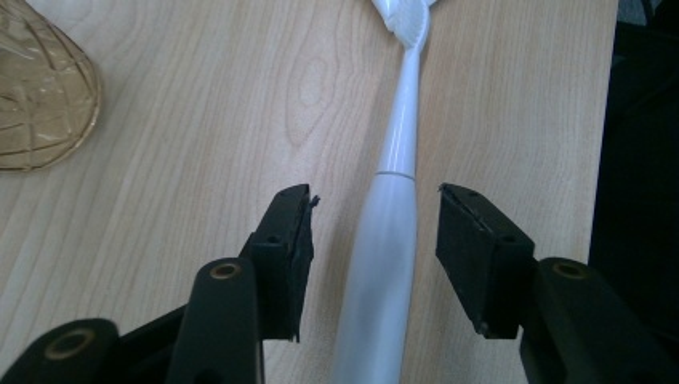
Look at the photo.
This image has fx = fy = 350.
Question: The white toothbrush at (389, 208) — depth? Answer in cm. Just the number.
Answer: 12.8

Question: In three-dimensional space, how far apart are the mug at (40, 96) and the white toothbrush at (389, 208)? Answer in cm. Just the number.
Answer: 14.1

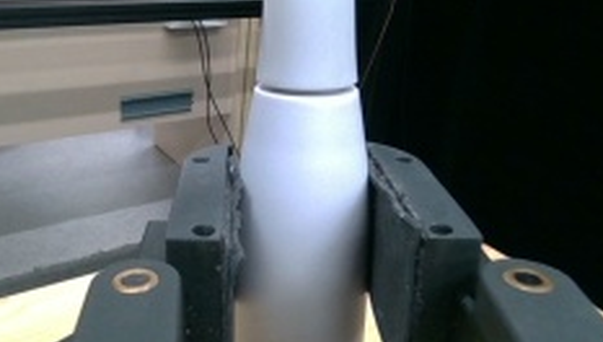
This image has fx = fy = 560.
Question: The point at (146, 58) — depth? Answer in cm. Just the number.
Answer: 139.3

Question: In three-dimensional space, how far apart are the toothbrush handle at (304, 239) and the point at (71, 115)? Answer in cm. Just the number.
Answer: 137.5

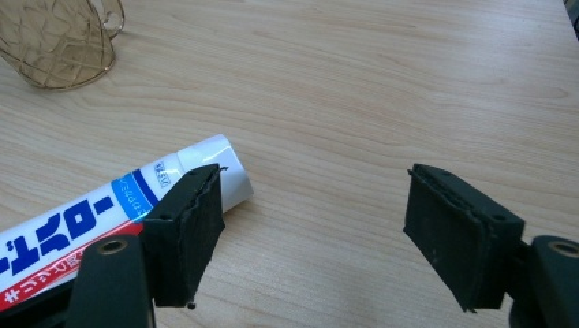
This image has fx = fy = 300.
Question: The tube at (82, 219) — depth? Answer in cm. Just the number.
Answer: 12.8

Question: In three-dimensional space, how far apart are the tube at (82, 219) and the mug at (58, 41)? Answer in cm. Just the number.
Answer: 15.8

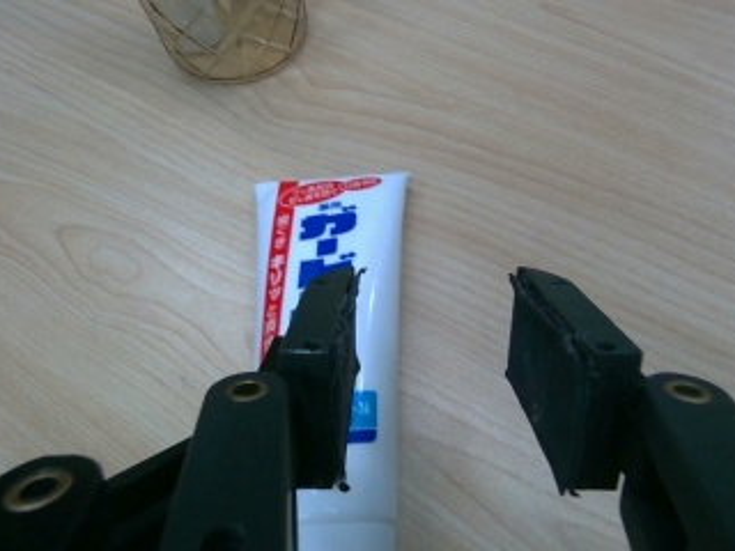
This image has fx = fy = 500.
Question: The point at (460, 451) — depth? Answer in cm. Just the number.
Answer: 15.8

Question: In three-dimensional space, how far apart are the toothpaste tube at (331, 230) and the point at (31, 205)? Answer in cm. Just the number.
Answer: 13.8

